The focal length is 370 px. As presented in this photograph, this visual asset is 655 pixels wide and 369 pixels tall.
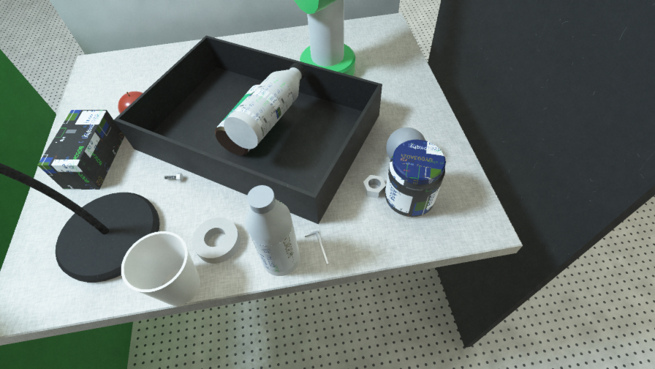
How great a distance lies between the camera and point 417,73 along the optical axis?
78.1 cm

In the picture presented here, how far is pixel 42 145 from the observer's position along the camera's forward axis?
920 millimetres

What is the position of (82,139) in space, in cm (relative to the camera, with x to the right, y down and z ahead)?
(-40.3, -7.4, 61.5)

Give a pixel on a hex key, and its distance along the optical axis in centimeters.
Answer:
[320, 244], 55.8 centimeters

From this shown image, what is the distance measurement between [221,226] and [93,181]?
245 millimetres

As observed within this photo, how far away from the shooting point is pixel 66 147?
0.61 meters

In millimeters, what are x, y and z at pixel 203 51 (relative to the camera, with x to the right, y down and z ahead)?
(-252, -269, 762)

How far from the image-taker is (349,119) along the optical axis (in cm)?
70.8

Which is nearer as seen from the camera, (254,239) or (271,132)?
(254,239)

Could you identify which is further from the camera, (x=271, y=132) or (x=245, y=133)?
(x=271, y=132)

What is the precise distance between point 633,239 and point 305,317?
46.23 inches

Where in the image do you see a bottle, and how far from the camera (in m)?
(272, 231), 0.440 m

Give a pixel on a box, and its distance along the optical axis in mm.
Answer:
(82, 150), 601 mm

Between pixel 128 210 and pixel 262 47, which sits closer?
pixel 128 210

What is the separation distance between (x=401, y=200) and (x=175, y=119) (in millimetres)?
464

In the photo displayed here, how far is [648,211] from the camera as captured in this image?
1.38m

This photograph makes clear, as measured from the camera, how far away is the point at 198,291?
530mm

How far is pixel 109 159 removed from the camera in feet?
2.18

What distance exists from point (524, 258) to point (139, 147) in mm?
755

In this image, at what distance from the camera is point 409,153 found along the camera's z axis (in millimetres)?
529
